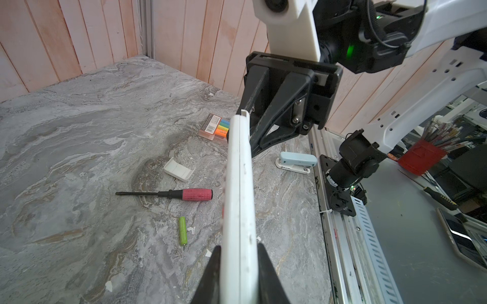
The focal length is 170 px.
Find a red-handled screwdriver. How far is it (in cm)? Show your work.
Pixel: (188, 194)
Edge pixels: (116, 194), (212, 194)
Apparent size = 212 − 116 = 96 px
Real size ≈ 16.2 cm
Depth = focal length × real size ÷ apparent size = 170 × 16.2 ÷ 96 = 28.7 cm
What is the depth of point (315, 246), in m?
0.343
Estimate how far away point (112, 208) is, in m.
0.274
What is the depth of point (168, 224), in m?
0.286
